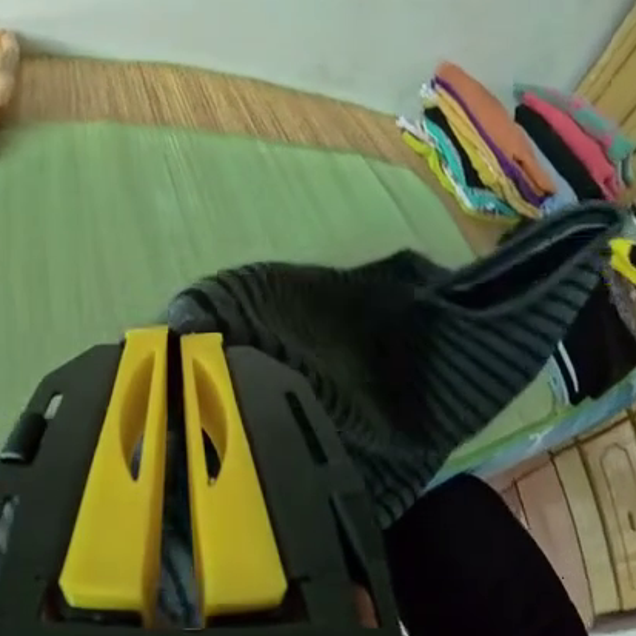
<question>Measured from the camera, is the spot at (142, 264) farther than the spot at (548, 180)?
[A] Yes
[B] No</question>
<answer>B</answer>
<question>distance camera the spot at (508, 22)
[A] 733 mm
[B] 1208 mm</question>
<answer>B</answer>
<question>I'd like to know the distance between the spot at (318, 148) and the spot at (382, 17).
[A] 782 mm
[B] 477 mm</question>
<answer>B</answer>
<question>Distance from camera to the spot at (133, 185): does it exceed 340 mm?
[A] Yes
[B] No</question>
<answer>A</answer>
